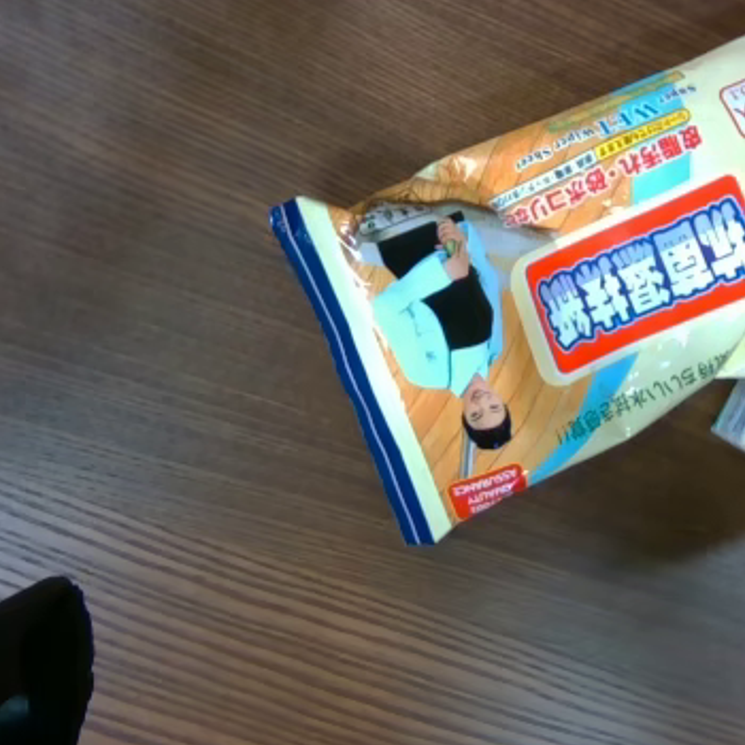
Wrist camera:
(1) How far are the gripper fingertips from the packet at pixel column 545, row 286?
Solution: Around 0.167 meters
